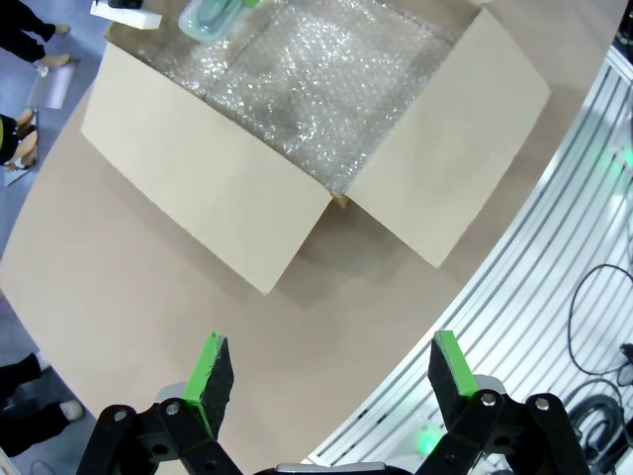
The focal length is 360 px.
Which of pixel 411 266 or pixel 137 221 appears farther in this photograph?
pixel 137 221

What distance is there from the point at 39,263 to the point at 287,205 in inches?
17.82

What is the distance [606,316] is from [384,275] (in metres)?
0.473

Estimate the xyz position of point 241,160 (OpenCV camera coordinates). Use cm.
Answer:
(-6.8, -7.5, 31.9)

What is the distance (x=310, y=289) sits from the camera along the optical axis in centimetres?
40.8

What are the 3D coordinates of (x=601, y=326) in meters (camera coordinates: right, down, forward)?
(0.519, 0.151, 0.491)

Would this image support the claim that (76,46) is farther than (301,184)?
Yes

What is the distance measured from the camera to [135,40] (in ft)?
1.253

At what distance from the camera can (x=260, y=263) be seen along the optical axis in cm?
34.5

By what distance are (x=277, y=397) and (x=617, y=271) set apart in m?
0.622

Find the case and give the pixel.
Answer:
[207,15]

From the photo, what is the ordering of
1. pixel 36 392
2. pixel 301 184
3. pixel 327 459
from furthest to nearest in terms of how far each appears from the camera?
pixel 36 392 > pixel 327 459 > pixel 301 184

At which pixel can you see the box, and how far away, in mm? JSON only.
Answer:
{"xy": [197, 168], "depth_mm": 337}

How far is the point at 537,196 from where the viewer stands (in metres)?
0.513

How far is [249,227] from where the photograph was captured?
336mm

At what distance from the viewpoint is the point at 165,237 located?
1.411 feet

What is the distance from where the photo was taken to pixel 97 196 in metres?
0.444

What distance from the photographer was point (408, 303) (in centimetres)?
39.4

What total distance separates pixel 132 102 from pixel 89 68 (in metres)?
1.704
